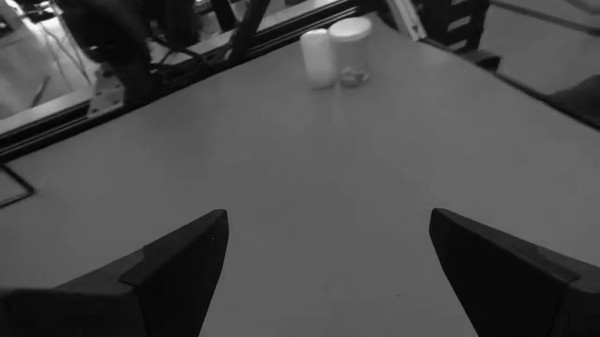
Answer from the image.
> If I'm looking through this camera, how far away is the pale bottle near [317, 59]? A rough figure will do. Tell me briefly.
It's 35 centimeters away.
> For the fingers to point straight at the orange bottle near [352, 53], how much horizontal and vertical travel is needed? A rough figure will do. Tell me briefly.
Translate 4 centimeters right and 6 centimeters up.
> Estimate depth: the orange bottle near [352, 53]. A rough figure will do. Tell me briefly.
The camera is 33 centimeters from the orange bottle near [352, 53].
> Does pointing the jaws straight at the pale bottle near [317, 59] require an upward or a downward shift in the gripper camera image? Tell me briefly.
Move the hand up.
